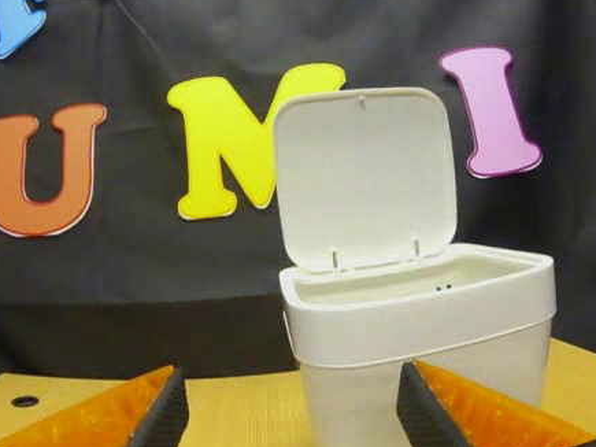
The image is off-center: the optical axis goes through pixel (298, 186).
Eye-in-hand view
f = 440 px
Query: I need the 3D location of the lid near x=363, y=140 in the camera's coordinate frame (x forward, y left, z up). What is it in metres?
Result: (0.422, -0.068, 0.056)
